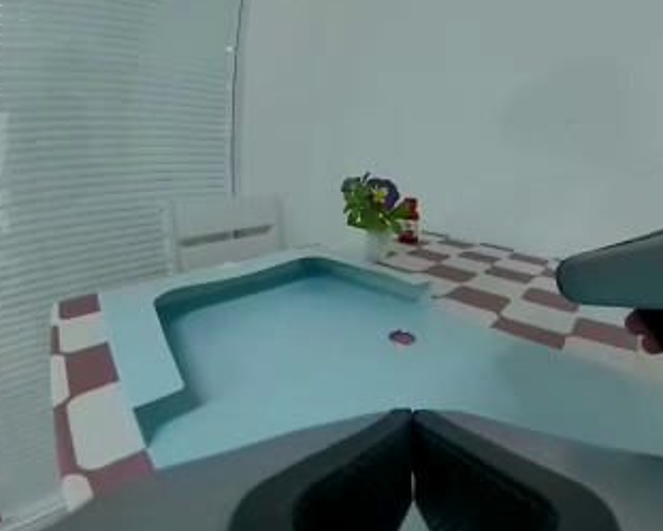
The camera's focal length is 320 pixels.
The camera sees pixel (457, 510) at a depth of 7.3 cm.
Of pixel (382, 62) and pixel (527, 288), the one sitting further away is pixel (382, 62).
The distance from pixel (252, 116) to pixel (382, 62) is 42.4 cm.
